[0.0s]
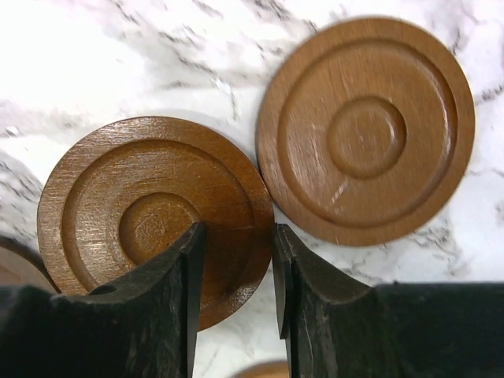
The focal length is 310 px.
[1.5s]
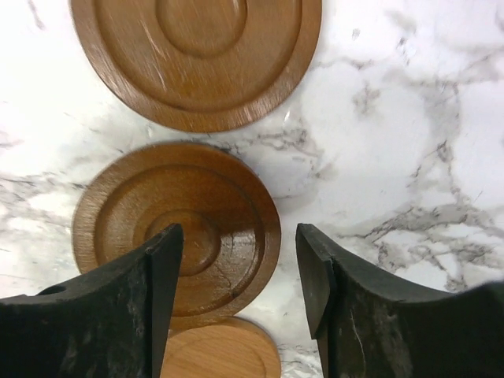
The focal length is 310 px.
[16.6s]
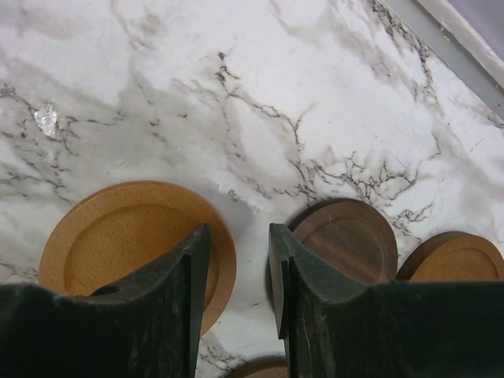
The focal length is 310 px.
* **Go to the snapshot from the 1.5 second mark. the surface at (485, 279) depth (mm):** 216
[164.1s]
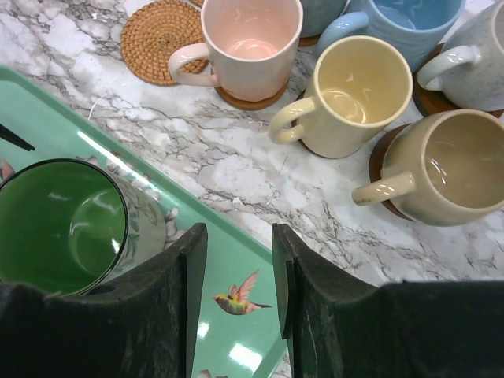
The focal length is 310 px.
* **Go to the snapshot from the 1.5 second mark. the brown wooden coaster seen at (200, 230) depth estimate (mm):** 170
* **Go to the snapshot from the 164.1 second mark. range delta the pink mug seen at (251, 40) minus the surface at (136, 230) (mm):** 93
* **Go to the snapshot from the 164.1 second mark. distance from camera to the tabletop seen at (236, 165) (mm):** 342
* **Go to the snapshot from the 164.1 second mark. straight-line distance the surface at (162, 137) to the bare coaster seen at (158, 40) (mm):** 116
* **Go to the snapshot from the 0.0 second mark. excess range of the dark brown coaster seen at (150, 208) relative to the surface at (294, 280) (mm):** 58
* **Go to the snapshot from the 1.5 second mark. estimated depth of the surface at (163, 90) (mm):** 146
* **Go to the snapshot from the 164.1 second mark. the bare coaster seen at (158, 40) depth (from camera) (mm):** 358
